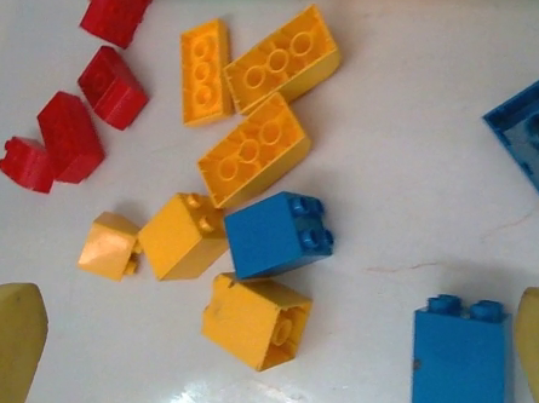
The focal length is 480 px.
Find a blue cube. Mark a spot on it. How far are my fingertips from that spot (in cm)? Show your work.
Where the fingertips would meet: pixel (280, 309), depth ~ 9.4 cm
Blue cube: pixel (463, 347), depth ~ 17.1 cm
Forward = object depth - fingertip depth = 17.1 - 9.4 = 7.7 cm
Right of the fingertips ~ 6.7 cm
Down from the fingertips ~ 4.2 cm
Total distance = sqrt(forward**2 + right**2 + down**2) = sqrt(7.7**2 + 6.7**2 + 4.2**2) = 11.0 cm
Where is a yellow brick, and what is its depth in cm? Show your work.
Pixel: (256, 317)
Edge pixels: (208, 306), (301, 337)
Span in pixels = sqrt((301 - 208)**2 + (337 - 306)**2) = 98 px
Real span ~ 4.9 cm
Distance from the camera = focal length * real span / span in pixels = 480 * 4.9 / 98 = 24.0 cm
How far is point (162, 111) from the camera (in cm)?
32.4
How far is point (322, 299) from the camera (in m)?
0.237
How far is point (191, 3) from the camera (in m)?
0.330
